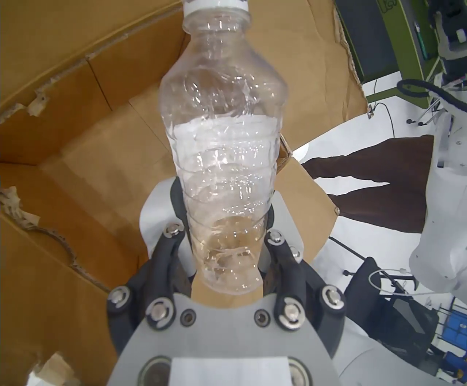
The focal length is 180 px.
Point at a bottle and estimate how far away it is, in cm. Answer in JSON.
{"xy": [222, 146], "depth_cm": 8.4}
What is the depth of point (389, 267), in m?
1.964
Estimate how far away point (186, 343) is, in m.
0.054
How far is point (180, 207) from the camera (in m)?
0.108
